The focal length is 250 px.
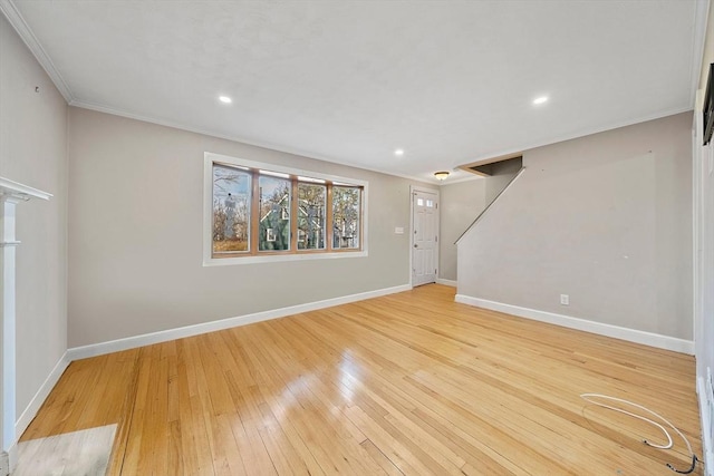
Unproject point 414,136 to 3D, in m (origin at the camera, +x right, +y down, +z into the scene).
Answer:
(0.74, -1.30, 3.25)

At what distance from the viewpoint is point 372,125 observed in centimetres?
292

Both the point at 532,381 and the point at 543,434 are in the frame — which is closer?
the point at 543,434

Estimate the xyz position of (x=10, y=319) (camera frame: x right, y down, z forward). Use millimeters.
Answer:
(-1753, 412, 1283)

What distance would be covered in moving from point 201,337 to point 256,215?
5.38 ft

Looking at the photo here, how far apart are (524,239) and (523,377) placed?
222cm

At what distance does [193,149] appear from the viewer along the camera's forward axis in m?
3.03

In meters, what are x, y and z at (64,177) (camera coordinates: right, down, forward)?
(-2.66, -0.55, 2.30)

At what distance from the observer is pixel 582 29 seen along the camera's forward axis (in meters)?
1.56

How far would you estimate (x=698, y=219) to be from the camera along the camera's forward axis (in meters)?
2.21

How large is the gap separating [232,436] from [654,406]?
2.86 metres

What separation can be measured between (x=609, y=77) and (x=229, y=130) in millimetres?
3733

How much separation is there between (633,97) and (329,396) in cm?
373

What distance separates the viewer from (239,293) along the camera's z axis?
11.0 ft

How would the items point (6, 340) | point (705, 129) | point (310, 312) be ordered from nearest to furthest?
point (6, 340)
point (705, 129)
point (310, 312)

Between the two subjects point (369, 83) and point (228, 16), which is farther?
point (369, 83)

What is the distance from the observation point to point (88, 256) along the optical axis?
2.47m

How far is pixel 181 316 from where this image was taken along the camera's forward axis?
2.94 metres

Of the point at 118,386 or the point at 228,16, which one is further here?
the point at 118,386

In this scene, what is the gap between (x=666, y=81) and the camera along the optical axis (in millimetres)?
2104

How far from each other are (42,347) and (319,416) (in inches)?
83.9

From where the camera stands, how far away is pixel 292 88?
220 centimetres

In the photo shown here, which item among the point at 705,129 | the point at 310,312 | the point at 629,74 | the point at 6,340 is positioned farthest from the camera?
the point at 310,312
